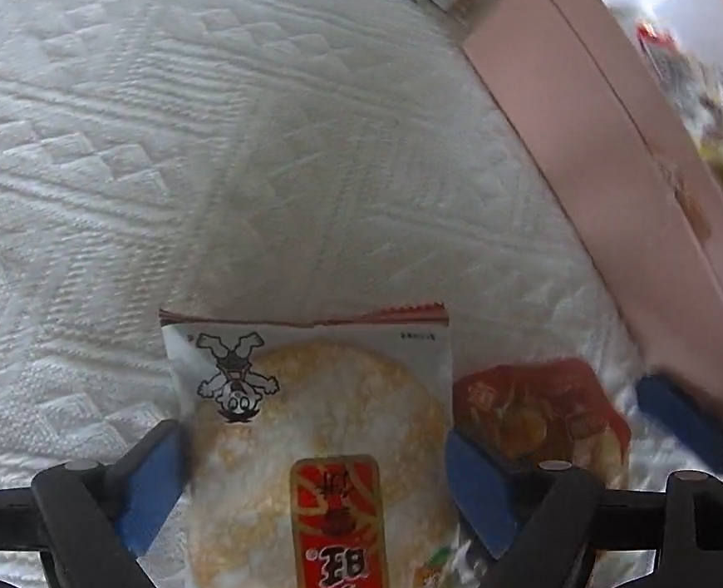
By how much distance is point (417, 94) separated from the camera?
0.219 m

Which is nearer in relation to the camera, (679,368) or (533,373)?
(533,373)

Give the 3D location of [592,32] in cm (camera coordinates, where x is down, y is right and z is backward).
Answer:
(-9.5, 8.6, -20.4)

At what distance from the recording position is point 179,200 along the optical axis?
6.64 inches

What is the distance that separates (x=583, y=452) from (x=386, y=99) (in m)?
0.135

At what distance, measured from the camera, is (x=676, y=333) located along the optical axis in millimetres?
228

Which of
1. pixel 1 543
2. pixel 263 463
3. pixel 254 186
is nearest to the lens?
pixel 1 543

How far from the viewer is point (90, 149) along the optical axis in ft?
0.527

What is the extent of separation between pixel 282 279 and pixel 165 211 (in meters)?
0.038

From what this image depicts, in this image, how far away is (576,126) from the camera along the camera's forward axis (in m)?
0.224

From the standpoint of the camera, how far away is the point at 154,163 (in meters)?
0.168

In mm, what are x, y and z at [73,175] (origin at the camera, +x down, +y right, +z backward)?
(-33, -78, -156)

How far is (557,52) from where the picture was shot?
216 millimetres

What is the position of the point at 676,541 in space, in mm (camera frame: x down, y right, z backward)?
(33, 43, -72)

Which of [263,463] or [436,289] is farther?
[436,289]

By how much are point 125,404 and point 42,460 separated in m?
0.026

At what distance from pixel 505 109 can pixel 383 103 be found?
5.7cm

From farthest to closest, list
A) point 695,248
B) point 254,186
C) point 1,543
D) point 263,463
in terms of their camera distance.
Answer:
point 695,248 → point 254,186 → point 263,463 → point 1,543

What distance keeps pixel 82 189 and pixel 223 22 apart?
0.255 feet

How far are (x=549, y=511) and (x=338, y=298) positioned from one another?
0.108 m

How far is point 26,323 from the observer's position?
0.139 m

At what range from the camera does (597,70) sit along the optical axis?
0.685 ft
